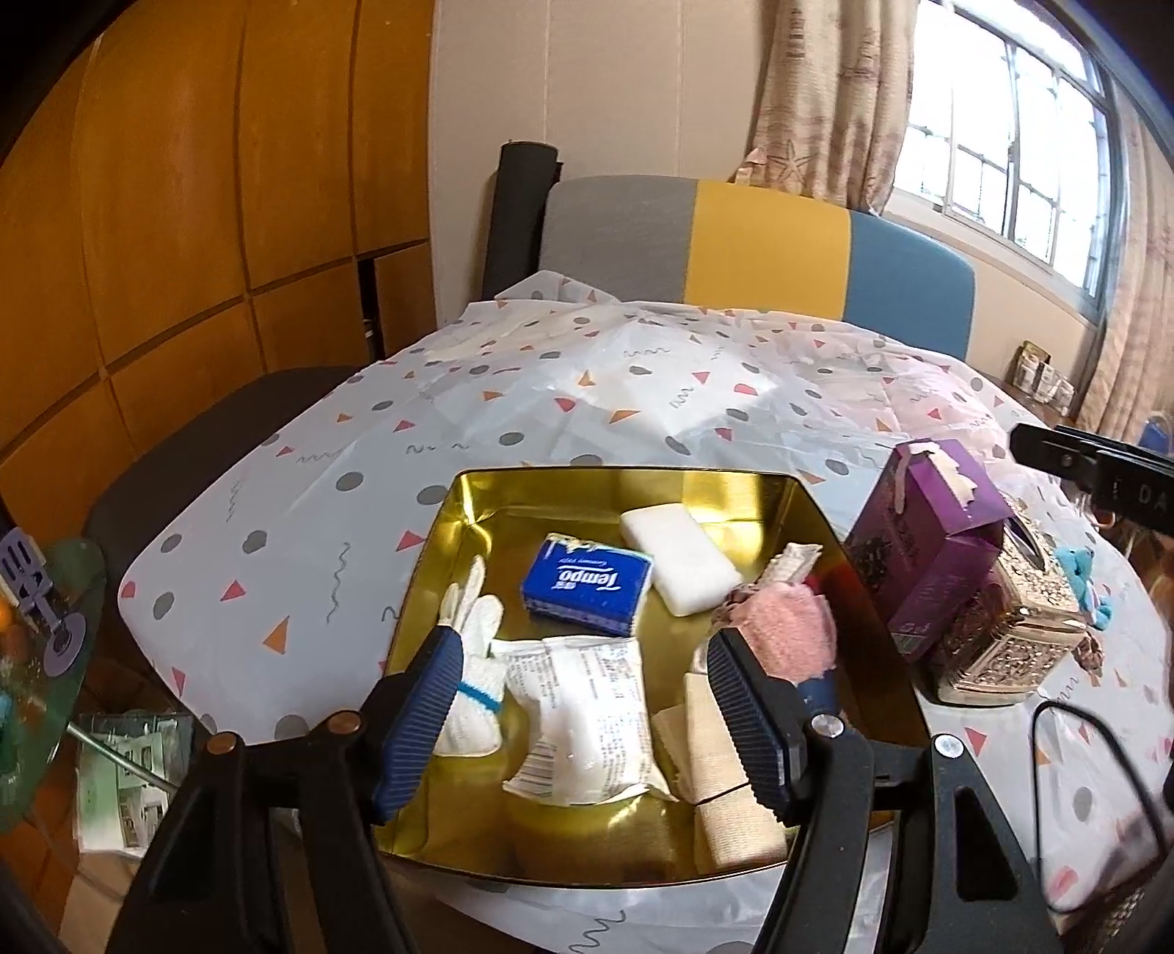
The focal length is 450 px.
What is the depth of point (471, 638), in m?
0.237
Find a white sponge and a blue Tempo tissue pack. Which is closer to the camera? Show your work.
White sponge: pixel (681, 562), depth ≈ 30.2 cm
Blue Tempo tissue pack: pixel (588, 584), depth ≈ 27.4 cm
Comparison: 27.4 < 30.2
Answer: blue Tempo tissue pack
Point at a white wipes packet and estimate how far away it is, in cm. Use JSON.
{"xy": [588, 716], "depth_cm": 20.2}
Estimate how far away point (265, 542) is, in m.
0.346
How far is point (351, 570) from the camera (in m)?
0.325
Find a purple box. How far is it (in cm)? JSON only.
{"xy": [925, 544], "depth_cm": 21.4}
